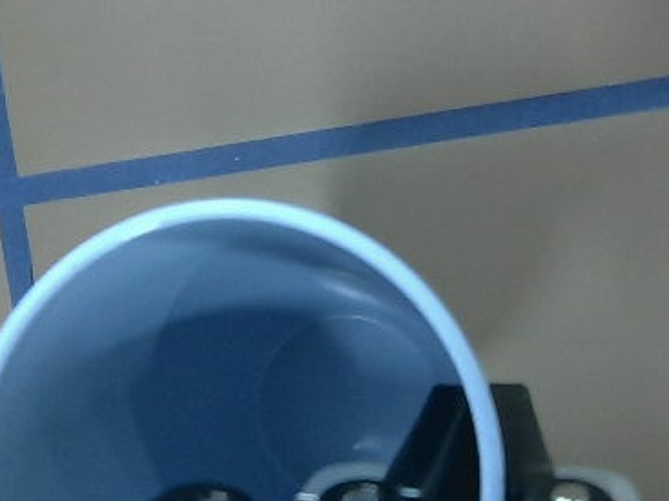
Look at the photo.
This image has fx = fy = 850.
what is distance of point (6,341) to the camera
=> 14.5 centimetres
If you measured from the camera, would point (177,299) or point (607,110) be closer?
=> Point (177,299)
What is the depth value of point (589,51)?
=> 25.9 centimetres
From the camera's point of view, is point (81,323) or point (318,50) farther away?
=> Point (318,50)
camera to point (26,456) distance pls
=> 15.3 centimetres
What's the 3D distance point (607,110) to point (26,456)?
=> 19.1 centimetres
